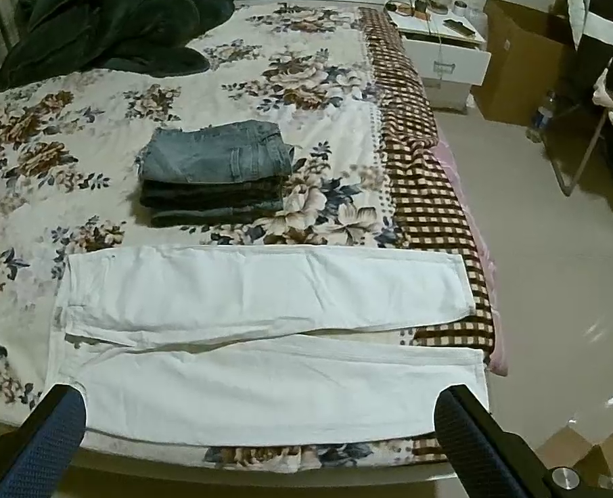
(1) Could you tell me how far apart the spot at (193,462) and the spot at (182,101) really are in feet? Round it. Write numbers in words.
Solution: three feet
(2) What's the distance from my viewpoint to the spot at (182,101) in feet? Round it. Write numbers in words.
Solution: four feet
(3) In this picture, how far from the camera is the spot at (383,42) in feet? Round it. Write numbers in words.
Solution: five feet
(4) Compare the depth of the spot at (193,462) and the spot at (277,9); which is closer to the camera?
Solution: the spot at (193,462)
